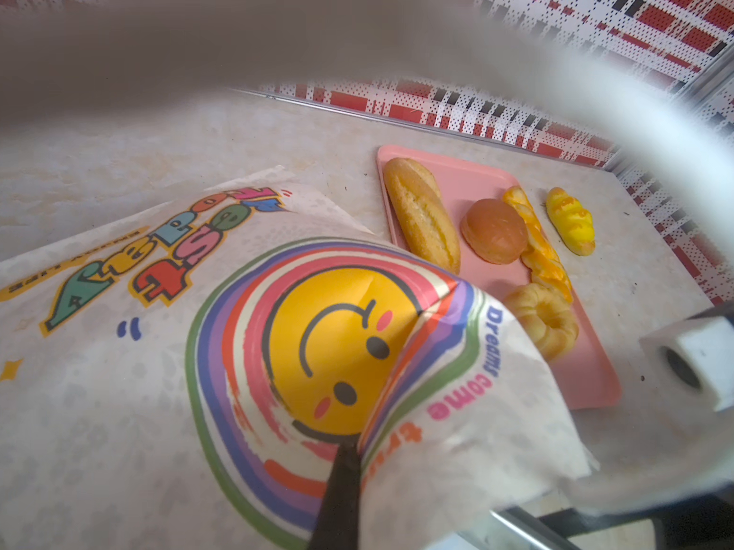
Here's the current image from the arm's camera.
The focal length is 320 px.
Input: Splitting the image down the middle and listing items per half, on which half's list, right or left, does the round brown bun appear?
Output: Right.
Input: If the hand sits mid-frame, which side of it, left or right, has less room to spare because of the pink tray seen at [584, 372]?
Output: Right.
